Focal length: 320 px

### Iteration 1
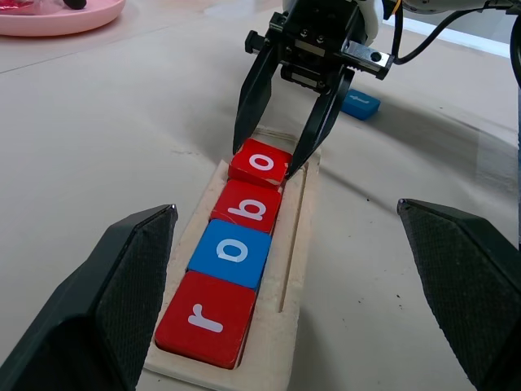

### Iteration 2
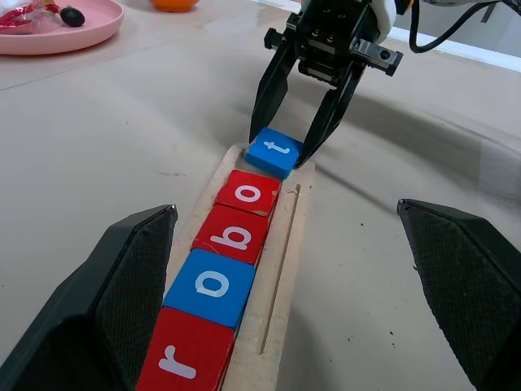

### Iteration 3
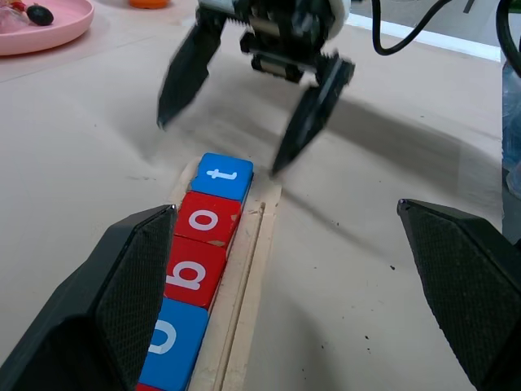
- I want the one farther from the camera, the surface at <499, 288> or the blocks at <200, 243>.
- The blocks at <200, 243>.
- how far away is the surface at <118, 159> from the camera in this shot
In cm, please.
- 20.9 centimetres.
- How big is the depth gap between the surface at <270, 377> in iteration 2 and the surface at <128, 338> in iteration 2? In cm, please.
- 5.2 centimetres.
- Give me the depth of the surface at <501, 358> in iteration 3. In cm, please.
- 6.0 centimetres.
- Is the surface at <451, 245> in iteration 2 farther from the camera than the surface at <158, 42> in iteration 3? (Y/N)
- N.
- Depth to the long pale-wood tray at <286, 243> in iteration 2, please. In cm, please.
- 16.8 centimetres.
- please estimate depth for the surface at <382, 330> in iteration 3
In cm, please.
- 14.3 centimetres.
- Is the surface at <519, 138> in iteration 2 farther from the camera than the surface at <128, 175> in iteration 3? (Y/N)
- Y.
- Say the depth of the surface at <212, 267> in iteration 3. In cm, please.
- 14.5 centimetres.
